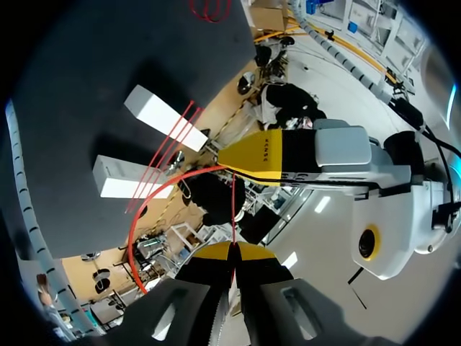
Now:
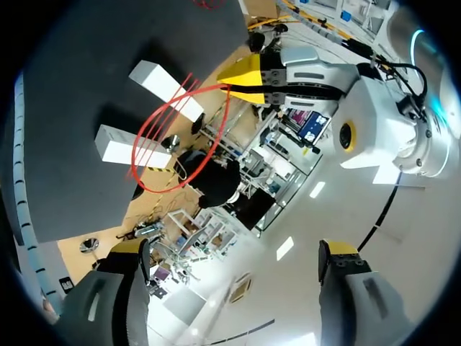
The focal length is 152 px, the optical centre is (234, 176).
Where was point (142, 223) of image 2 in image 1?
[145, 236]
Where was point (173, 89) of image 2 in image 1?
[172, 120]
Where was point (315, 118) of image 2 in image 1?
hidden
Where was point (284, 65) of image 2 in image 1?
[320, 167]
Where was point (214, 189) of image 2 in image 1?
[217, 209]
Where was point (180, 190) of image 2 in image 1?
[184, 206]
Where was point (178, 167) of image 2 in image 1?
[182, 185]
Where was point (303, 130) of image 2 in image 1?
hidden
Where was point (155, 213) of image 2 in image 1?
[158, 226]
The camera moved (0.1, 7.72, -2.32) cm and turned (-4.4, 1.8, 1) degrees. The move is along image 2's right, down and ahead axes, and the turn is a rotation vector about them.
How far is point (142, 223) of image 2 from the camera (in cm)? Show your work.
Same point in image 1: (145, 236)
Lens distortion: too large to triangulate
Depth by eye ≈ 226.1 cm
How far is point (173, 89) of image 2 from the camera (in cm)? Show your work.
Same point in image 1: (172, 120)
Lens distortion: too large to triangulate
Depth by eye ≈ 34.2 cm
